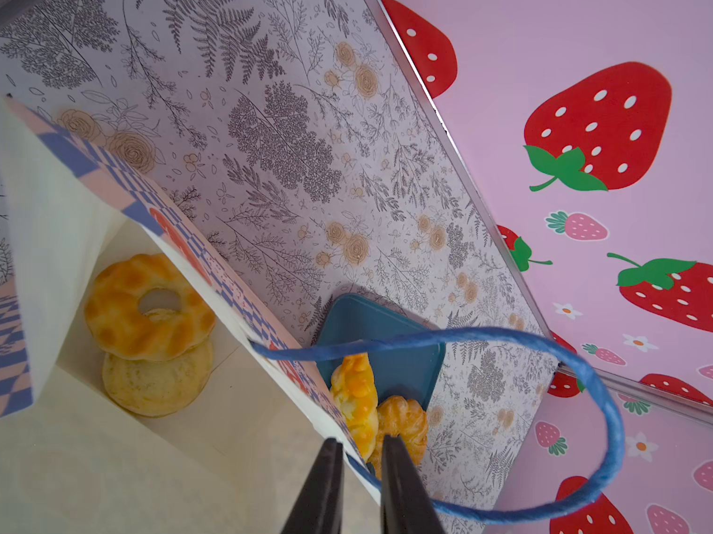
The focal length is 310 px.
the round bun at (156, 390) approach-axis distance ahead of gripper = 5.7 in
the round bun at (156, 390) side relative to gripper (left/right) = Left
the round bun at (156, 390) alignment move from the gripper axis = Left 7.4 in / down 5.1 in
